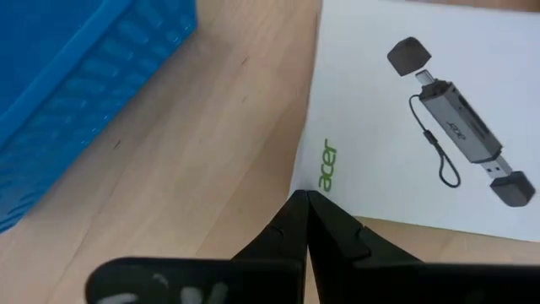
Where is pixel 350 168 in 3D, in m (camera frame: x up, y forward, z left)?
(-0.005, 0.104, -0.030)

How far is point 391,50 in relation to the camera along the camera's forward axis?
105mm

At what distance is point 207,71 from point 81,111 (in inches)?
1.88

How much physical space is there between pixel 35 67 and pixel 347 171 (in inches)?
5.32

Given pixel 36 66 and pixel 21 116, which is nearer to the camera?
pixel 21 116

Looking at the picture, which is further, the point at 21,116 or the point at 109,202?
the point at 109,202

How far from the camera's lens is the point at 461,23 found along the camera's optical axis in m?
0.105

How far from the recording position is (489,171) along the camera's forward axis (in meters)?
0.105

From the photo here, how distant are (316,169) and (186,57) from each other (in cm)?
7.0

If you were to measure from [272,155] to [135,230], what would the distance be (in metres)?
0.064

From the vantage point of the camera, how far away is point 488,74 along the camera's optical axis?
0.344 feet

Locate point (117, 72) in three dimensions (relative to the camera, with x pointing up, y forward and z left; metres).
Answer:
(0.026, 0.085, 0.049)

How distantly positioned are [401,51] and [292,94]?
0.045 m

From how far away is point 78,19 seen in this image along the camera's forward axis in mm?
112

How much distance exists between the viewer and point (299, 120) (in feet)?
0.359

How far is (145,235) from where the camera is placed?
0.112 m

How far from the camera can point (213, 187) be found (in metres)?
0.113

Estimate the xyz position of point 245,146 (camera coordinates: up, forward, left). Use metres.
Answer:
(0.003, 0.112, 0.011)

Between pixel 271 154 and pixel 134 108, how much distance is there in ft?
0.194

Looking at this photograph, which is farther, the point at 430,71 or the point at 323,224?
the point at 430,71

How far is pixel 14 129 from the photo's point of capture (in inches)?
2.58
